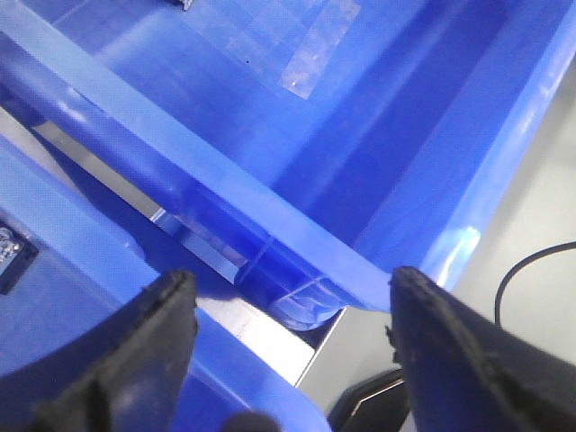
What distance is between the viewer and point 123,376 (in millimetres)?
78

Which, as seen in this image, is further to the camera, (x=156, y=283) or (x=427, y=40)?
(x=427, y=40)

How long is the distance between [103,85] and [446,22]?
1.338 feet

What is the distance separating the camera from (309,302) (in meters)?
0.26

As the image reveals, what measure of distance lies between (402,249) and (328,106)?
21.8 cm

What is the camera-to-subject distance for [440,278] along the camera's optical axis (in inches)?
7.16

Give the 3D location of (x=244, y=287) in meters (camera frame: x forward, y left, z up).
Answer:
(0.316, 0.032, -0.064)

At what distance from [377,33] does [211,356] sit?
1.288 ft

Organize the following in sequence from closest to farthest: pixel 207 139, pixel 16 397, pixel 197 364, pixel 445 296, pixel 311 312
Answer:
pixel 16 397
pixel 445 296
pixel 197 364
pixel 311 312
pixel 207 139

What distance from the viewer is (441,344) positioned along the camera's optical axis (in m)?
0.09

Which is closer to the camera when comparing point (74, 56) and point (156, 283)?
point (156, 283)

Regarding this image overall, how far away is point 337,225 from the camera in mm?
366

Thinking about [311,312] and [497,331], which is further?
[311,312]

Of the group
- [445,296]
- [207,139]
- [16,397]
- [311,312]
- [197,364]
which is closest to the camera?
[16,397]

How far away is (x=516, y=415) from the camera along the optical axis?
0.07 m

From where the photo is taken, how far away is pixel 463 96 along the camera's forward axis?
405mm

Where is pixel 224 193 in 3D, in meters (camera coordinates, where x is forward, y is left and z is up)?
(0.179, 0.026, 0.002)

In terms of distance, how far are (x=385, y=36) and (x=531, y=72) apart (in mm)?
240

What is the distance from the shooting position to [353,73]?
0.43 metres

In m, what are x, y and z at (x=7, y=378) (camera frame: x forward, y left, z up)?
(0.070, 0.044, -0.028)

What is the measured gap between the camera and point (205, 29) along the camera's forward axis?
16.57 inches

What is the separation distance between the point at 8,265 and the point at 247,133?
20.1cm

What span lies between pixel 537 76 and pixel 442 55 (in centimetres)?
23.7
